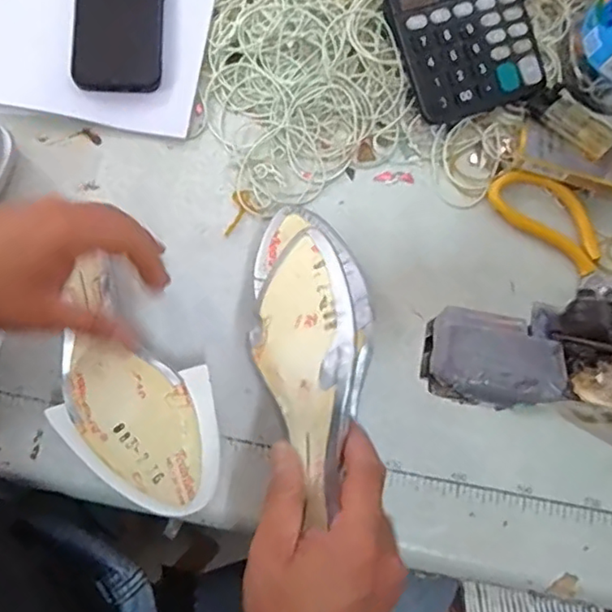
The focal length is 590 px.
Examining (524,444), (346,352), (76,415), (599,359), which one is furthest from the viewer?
(524,444)

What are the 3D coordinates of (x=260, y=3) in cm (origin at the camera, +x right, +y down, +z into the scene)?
(-4.0, -26.2, 50.9)

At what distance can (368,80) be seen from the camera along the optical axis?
502mm

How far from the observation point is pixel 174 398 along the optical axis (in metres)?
0.426

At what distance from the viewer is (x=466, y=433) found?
47.2 cm

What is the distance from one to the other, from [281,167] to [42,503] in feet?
1.110

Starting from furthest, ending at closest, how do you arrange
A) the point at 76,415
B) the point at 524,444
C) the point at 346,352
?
the point at 524,444 > the point at 76,415 > the point at 346,352

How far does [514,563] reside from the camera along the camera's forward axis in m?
0.461

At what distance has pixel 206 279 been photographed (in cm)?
47.7

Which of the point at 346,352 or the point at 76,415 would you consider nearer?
the point at 346,352

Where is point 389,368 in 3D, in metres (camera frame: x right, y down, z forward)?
(0.065, 0.050, 0.484)

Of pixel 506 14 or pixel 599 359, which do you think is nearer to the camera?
pixel 599 359

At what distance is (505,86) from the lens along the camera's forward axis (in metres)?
0.502

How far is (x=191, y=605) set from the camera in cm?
51.5

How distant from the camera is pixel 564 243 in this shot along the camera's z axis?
49.4 centimetres

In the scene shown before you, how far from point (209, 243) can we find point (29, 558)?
0.264 meters

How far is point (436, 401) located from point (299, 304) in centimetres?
15.4

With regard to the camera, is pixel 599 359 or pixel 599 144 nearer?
pixel 599 359

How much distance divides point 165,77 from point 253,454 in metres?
0.323

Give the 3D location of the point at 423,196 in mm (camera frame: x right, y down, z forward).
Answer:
(97, -92, 507)

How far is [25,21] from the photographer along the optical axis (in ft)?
1.752

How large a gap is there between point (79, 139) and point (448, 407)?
1.239 feet

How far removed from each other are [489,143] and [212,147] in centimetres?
23.3
